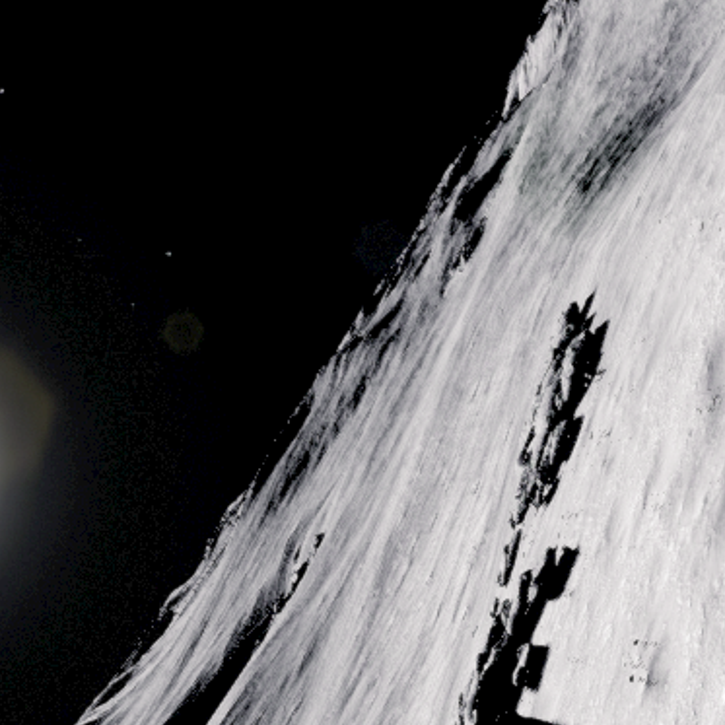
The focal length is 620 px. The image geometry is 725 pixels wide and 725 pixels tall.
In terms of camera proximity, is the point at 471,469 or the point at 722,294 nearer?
the point at 722,294

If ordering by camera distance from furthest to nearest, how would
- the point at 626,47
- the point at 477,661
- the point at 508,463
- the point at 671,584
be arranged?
1. the point at 626,47
2. the point at 508,463
3. the point at 477,661
4. the point at 671,584

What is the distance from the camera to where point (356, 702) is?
102 ft

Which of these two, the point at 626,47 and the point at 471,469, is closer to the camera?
the point at 471,469

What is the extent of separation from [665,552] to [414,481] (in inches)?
1680

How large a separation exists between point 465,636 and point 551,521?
11.7 m

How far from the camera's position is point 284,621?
77.2 m

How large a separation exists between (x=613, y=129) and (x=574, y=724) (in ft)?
188

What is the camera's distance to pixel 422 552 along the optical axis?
34.5 meters

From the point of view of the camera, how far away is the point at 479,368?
4195 centimetres

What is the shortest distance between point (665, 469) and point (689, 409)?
580mm

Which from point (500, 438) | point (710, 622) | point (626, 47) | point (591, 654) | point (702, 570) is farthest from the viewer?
point (626, 47)

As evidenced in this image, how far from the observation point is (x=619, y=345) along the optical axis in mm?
11382

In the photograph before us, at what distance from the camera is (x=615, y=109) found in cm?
6137

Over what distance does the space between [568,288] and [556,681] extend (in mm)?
21376

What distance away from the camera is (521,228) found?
230ft

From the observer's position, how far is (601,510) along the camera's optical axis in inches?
315

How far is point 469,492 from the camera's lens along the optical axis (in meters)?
30.5

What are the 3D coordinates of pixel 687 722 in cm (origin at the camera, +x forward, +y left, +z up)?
(388, -169, -188)

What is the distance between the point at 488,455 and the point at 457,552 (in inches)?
178

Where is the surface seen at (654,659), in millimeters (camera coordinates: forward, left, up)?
(4699, -1866, -1917)

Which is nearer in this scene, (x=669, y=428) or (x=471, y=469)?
(x=669, y=428)

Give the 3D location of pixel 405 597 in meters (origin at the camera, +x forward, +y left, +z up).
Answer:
(33.24, -1.84, -11.50)
